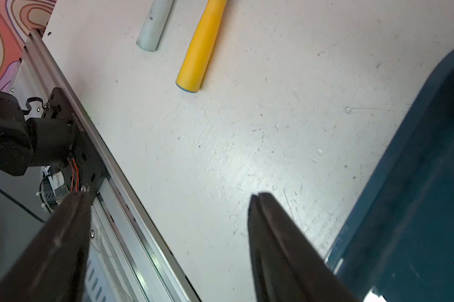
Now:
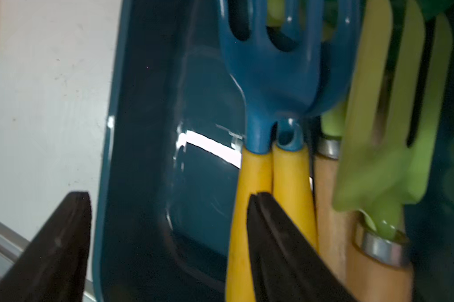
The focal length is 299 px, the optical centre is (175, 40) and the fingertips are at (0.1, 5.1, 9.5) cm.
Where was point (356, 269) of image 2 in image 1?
out of view
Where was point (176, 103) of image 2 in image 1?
[399, 225]
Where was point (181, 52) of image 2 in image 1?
[426, 175]
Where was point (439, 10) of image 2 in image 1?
out of view
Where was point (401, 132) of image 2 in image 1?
out of view
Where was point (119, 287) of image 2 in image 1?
out of view
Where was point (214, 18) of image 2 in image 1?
out of view
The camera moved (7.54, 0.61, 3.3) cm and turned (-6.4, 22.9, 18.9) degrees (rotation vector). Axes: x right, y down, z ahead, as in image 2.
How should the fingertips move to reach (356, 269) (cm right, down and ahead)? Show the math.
Match in image 1: out of view, so can't triangulate
Depth by eye ≈ 13.6 cm
Right of the camera ≈ 8.3 cm
Down from the camera ≈ 9.8 cm
Offset = (right, down, depth) − fingertips = (8.3, 9.8, 13.6) − (0.1, 5.1, 9.5) = (8.2, 4.7, 4.1) cm
Would closing now pinch that exact spot? no
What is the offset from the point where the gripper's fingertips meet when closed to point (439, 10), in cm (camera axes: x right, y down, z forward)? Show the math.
Match in image 1: out of view, so can't triangulate
Depth by eye ≈ 14.5 cm
Right of the camera ≈ 12.9 cm
Down from the camera ≈ -1.3 cm
Offset = (right, down, depth) − fingertips = (12.9, -1.3, 14.5) − (0.1, 5.1, 9.5) = (12.8, -6.4, 5.0) cm
Would closing now pinch that exact spot? no
